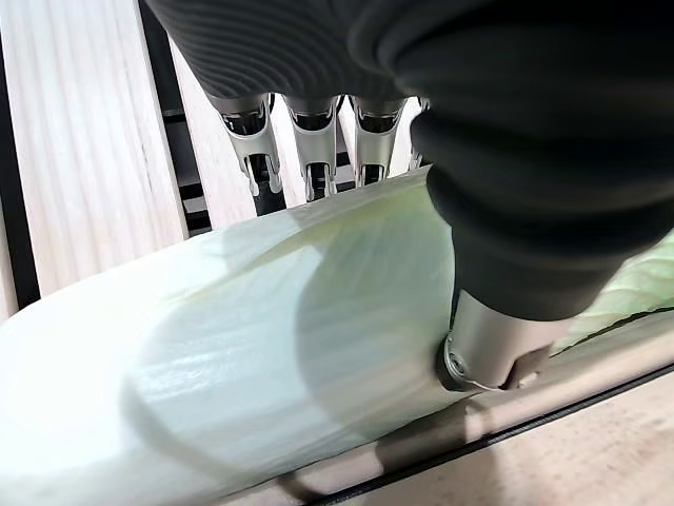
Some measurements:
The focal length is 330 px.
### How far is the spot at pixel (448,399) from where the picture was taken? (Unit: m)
About 0.111 m.

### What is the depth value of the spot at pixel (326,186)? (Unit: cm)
15.9 cm.

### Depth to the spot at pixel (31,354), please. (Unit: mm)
I'd say 103 mm.

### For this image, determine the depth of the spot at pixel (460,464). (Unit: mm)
That's 108 mm.

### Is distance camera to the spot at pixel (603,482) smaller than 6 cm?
No

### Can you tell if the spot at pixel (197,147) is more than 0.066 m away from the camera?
Yes

